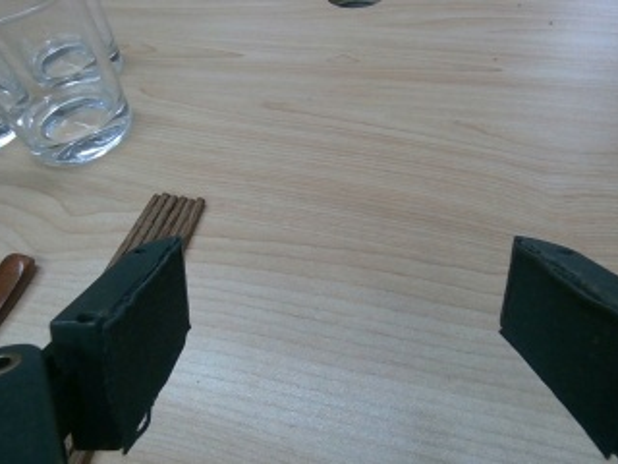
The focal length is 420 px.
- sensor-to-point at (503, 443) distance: 14 cm
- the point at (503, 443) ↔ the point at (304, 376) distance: 7 cm
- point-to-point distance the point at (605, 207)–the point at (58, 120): 28 cm
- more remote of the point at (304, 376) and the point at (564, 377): the point at (304, 376)
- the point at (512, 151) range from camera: 22 cm
